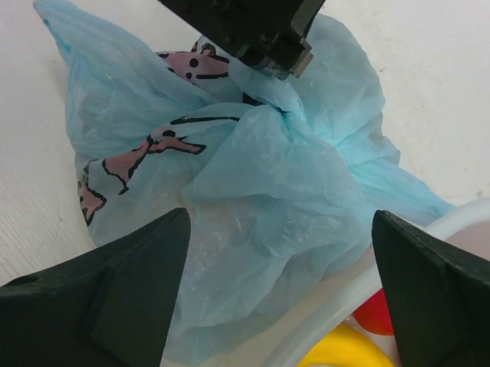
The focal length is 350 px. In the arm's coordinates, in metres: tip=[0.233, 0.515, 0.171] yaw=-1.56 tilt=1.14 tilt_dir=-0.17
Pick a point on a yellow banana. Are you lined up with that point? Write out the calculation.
Yellow banana: at (345, 350)
Where the gripper would land if it went straight down: (271, 218)
Error right in the picture: about 0.103 m
Error up in the picture: about -0.091 m
Picture right, in the arm's axes = (cos(yaw), sin(yaw)) = (cos(-1.56), sin(-1.56)) = (0.011, -1.000)
Picture up, in the arm's axes = (-sin(yaw), cos(yaw)) = (1.000, 0.011)
Move = error right * picture right + error up * picture up = 0.103 * (0.011, -1.000) + (-0.091) * (1.000, 0.011) = (-0.090, -0.104) m
New position = tip + move = (0.233, 0.515) + (-0.090, -0.104) = (0.143, 0.411) m
Distance to move = sqrt((-0.090)^2 + (-0.104)^2) = 0.138 m
Lined up (within 0.02 m)? 0.138 >= 0.02, so no
